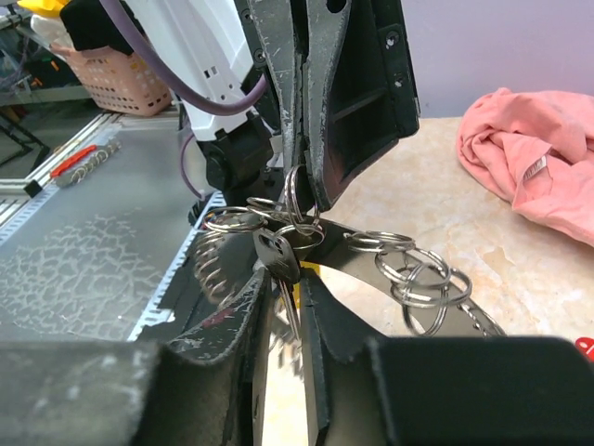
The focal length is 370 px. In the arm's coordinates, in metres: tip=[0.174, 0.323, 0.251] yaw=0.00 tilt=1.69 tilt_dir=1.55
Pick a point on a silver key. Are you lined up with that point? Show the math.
Silver key: at (275, 251)
Going straight down, the gripper lands at: (287, 275)
Error right in the image ≈ -0.001 m
Error up in the image ≈ -0.004 m
Image right, in the arm's axes = (cos(yaw), sin(yaw)) = (cos(0.00), sin(0.00)) = (1.000, 0.000)
Image up, in the arm's axes = (-sin(yaw), cos(yaw)) = (0.000, 1.000)
Move = error right * image right + error up * image up = -0.001 * (1.000, 0.000) + (-0.004) * (0.000, 1.000) = (-0.001, -0.004) m
New position = tip + move = (0.174, 0.323) + (-0.001, -0.004) = (0.173, 0.319) m
Length of the move = sqrt((-0.001)^2 + (-0.004)^2) = 0.004 m
Lined up (within 0.02 m)? 0.004 < 0.02, so yes
